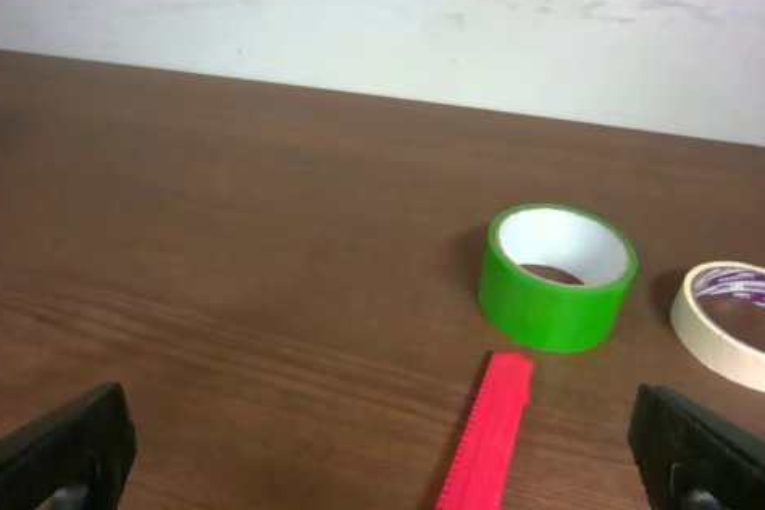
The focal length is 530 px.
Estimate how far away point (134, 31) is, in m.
0.664
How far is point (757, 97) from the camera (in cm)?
54.1
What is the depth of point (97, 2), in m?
0.654
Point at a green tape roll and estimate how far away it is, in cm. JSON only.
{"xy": [554, 315], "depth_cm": 30.2}
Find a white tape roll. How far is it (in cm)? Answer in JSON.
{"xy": [719, 281], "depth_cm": 35.8}
